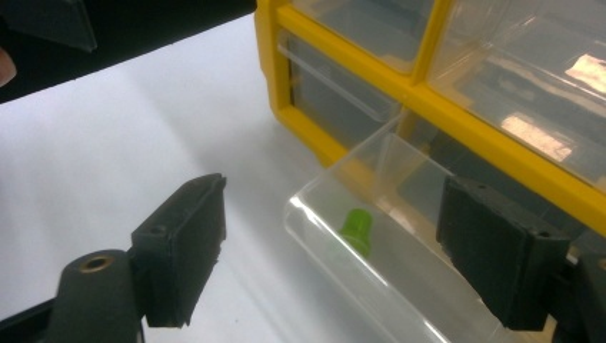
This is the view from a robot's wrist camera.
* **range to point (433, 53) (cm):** 15.6
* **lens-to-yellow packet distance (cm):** Not in view
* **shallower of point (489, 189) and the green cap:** point (489, 189)
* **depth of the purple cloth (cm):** Not in frame
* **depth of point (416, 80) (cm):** 16.8
